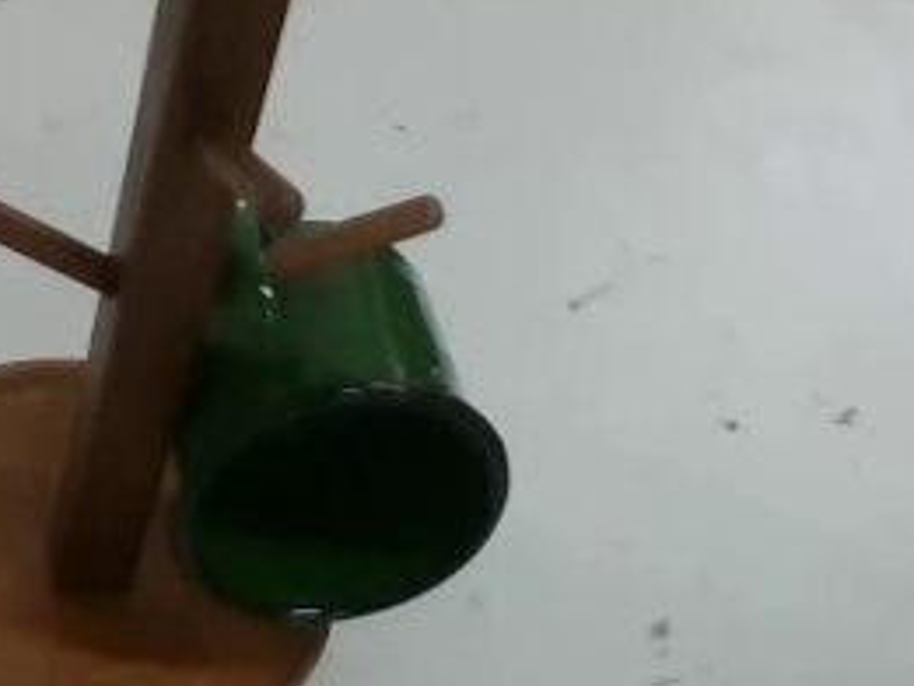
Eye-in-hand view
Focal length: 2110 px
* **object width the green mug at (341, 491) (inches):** 3
